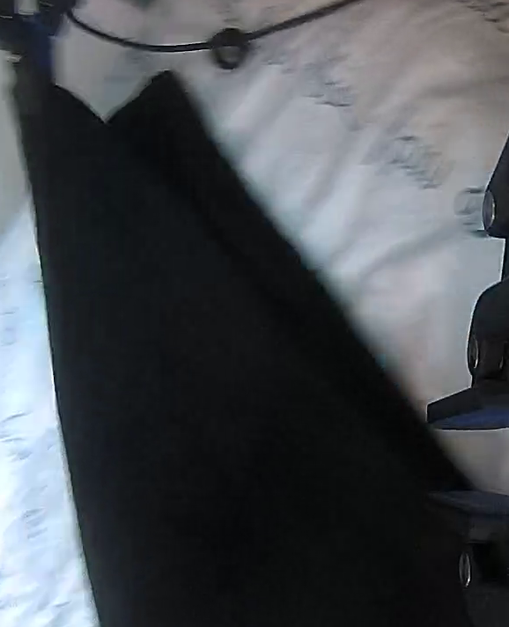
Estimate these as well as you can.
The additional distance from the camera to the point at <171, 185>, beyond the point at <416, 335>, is thirteen centimetres.
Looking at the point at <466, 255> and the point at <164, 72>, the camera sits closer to the point at <466, 255>.
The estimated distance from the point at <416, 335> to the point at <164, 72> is twenty-seven centimetres.
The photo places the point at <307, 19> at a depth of twenty-nine centimetres.
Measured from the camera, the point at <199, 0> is forty centimetres away.
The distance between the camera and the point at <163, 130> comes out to thirty-five centimetres.
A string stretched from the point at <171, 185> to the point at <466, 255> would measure seventeen centimetres.
